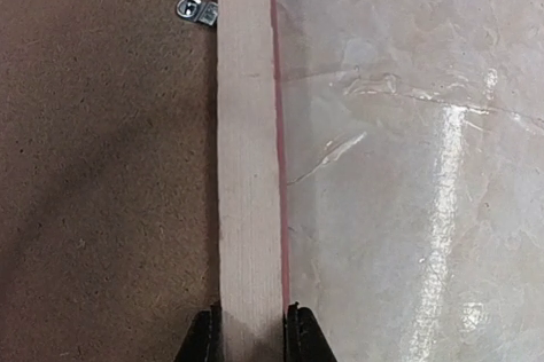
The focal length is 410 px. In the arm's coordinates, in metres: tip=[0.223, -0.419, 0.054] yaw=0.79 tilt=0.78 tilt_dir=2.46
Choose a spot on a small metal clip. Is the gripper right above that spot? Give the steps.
Small metal clip: at (193, 10)
Spot straight below the gripper: (263, 306)
Offset right in the picture ≈ -0.026 m
Offset up in the picture ≈ 0.120 m
Picture right, in the arm's axes = (cos(yaw), sin(yaw)) = (cos(0.79), sin(0.79)) = (0.704, 0.710)
Picture up, in the arm's axes = (-sin(yaw), cos(yaw)) = (-0.710, 0.704)
Move = offset right × picture right + offset up × picture up = -0.026 × (0.704, 0.710) + 0.120 × (-0.710, 0.704) = (-0.104, 0.066) m
Goal = tip + move = (0.223, -0.419) + (-0.104, 0.066) = (0.119, -0.353) m
Length of the move = √((-0.104)² + 0.066²) = 0.123 m
Lined up (within 0.02 m)? 0.123 ≥ 0.02, so no
